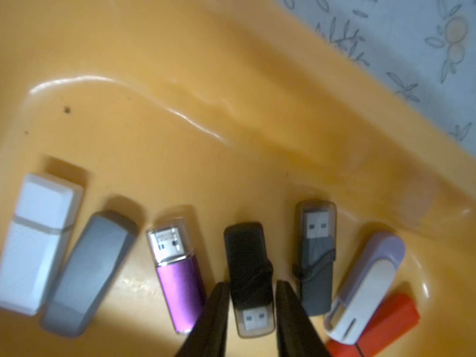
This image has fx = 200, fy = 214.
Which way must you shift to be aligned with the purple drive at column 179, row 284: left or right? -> Left.
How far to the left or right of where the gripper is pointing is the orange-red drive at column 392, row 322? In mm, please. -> Right 77 millimetres.
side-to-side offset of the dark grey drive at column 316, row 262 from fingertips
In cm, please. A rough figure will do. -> Right 3 centimetres.
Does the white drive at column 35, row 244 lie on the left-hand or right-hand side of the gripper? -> Left.
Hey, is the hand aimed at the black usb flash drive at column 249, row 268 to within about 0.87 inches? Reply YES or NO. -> YES.
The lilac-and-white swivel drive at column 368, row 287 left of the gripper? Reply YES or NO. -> NO.
